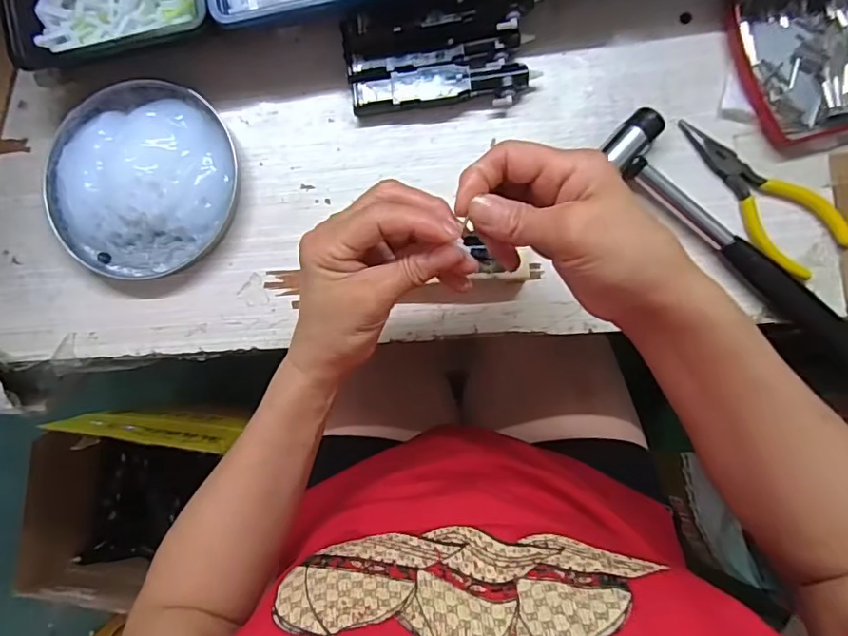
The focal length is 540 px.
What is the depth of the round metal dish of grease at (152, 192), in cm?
39.2
